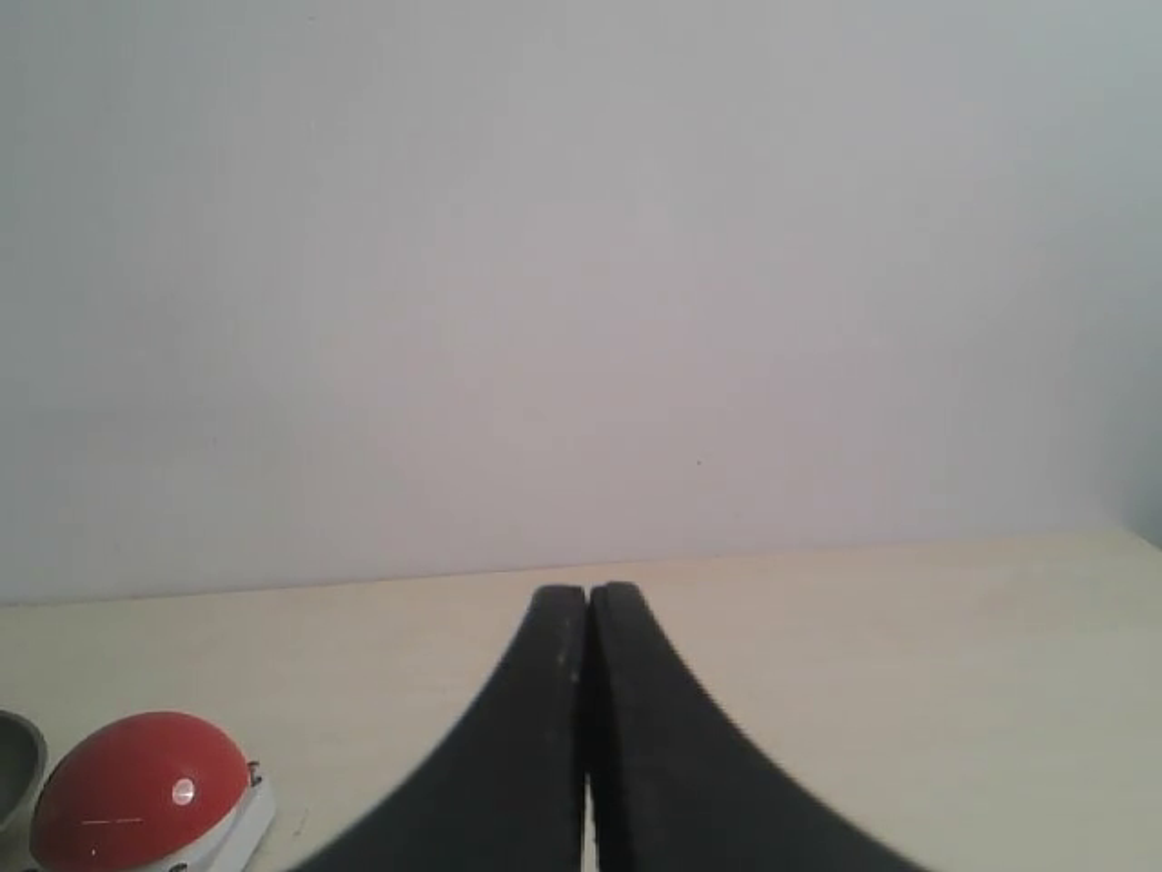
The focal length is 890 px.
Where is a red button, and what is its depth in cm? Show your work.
Location: (137, 791)
Opposite edges: (42, 791), (273, 791)
Apparent span = 273 - 42 = 231 px
Actual span ≈ 9.6 cm
Distance = focal length * actual span / apparent span = 890 * 9.6 / 231 = 37.0 cm
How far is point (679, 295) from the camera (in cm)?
58.4
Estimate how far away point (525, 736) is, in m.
0.080
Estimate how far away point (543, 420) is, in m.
0.609
